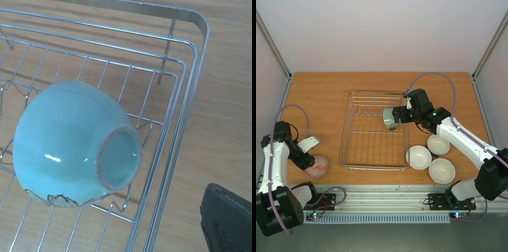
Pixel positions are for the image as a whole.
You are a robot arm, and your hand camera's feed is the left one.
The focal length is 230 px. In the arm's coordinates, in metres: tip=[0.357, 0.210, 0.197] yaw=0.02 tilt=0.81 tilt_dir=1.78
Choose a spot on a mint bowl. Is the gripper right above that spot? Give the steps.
Mint bowl: pixel (74, 142)
Where the gripper would land: (116, 195)
Error right in the picture: about -0.027 m
Error up in the picture: about 0.037 m
Picture right, in the arm's axes = (cos(yaw), sin(yaw)) = (cos(0.02), sin(0.02)) = (1.000, 0.020)
Picture up, in the arm's axes = (-sin(yaw), cos(yaw)) = (-0.020, 1.000)
Move = error right * picture right + error up * picture up = -0.027 * (1.000, 0.020) + 0.037 * (-0.020, 1.000) = (-0.028, 0.036) m
Goal = tip + move = (0.357, 0.210) + (-0.028, 0.036) = (0.329, 0.246) m
Length of the move = sqrt((-0.028)^2 + 0.036^2) = 0.046 m
Lined up (within 0.02 m)? 0.046 >= 0.02, so no
